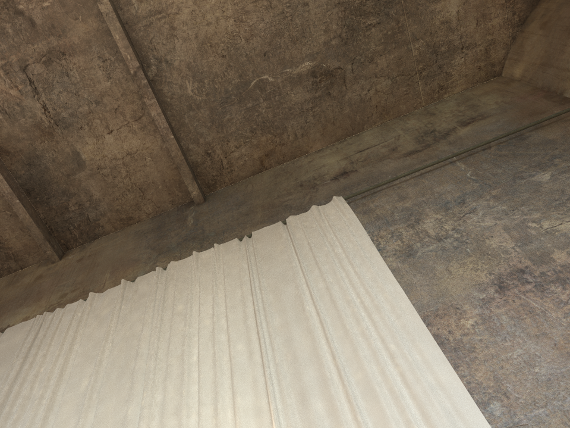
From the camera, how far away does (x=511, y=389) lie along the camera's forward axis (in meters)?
4.12

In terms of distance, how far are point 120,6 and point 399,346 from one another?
7.60 m

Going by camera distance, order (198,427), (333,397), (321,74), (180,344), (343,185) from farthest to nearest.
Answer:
1. (321,74)
2. (343,185)
3. (180,344)
4. (198,427)
5. (333,397)

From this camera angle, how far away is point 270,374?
500 centimetres

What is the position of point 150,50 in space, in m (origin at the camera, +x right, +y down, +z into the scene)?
(-2.38, -2.85, 9.68)

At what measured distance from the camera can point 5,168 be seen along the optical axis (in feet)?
32.8

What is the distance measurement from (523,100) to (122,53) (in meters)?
6.83

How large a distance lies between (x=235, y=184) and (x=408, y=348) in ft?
21.8

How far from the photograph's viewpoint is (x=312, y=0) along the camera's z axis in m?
9.76

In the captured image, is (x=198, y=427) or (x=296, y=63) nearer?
(x=198, y=427)

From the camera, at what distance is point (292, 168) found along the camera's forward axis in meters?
10.4

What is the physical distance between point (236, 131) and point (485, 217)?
5437 mm

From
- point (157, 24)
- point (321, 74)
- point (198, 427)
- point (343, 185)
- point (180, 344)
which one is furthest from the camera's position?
point (321, 74)

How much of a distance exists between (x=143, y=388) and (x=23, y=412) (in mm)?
1740

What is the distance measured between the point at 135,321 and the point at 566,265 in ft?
17.1

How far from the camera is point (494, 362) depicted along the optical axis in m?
4.43

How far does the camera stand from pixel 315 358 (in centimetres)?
501

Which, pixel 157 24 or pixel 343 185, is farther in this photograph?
pixel 157 24

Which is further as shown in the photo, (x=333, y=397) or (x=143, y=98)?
(x=143, y=98)

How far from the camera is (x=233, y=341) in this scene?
569cm

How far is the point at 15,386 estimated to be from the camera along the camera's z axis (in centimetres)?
645

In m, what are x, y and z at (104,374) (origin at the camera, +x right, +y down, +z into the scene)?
(-2.15, 1.89, 6.00)

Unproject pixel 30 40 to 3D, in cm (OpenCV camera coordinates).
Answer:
(-434, -292, 935)
